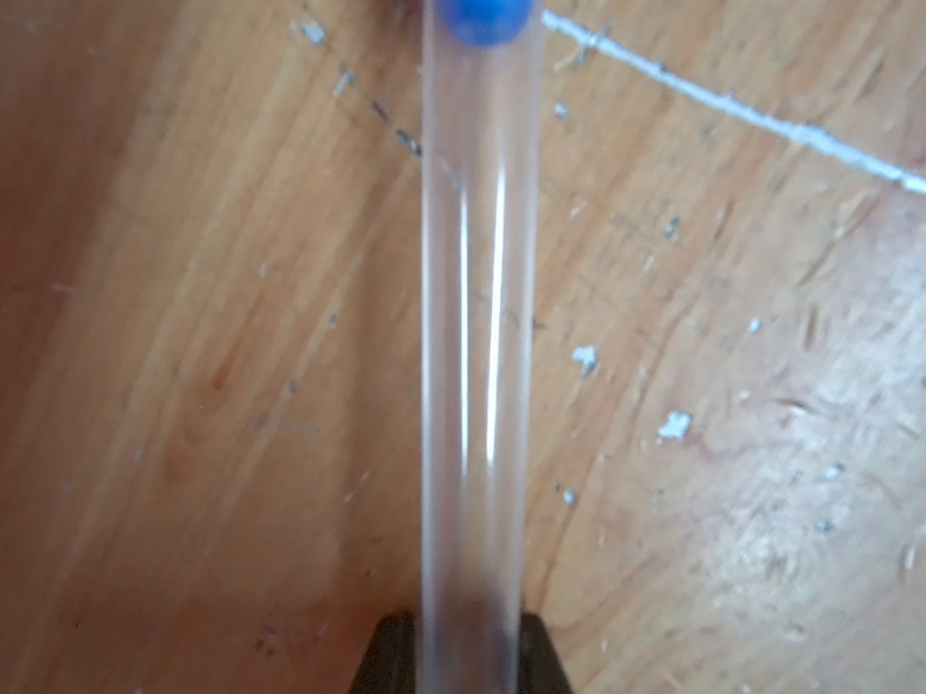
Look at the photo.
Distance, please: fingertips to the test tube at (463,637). Roughly 0.009 m
